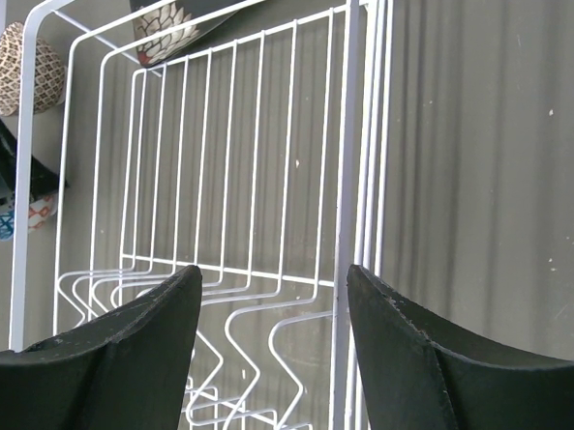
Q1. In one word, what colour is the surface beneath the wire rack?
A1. Grey

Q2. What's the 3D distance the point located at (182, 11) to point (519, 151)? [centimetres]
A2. 33.2 centimetres

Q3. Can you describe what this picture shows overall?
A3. A white wire rack with bent, zigzag bars stands on a plain grey-brown surface, seen from close above. Two black gripper fingers reach in from the bottom edge. Some patterned and dark items are partly visible toward the top left.

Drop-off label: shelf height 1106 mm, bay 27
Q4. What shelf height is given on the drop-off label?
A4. The label gives a shelf height of 1106 mm.

